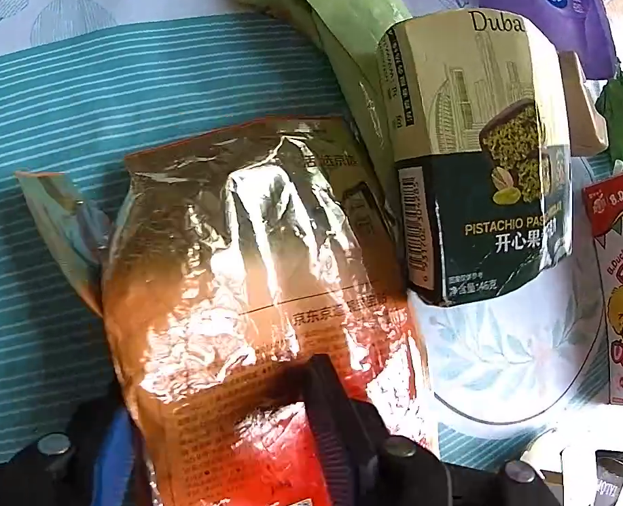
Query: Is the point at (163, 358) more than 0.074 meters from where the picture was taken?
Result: yes
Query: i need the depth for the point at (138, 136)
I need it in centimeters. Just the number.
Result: 12.7
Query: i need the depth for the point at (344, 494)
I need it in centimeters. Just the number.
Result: 7.7
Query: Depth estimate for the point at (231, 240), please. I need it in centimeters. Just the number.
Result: 10.7
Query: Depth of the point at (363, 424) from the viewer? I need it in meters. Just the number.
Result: 0.088
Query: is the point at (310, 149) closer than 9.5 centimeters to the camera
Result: no
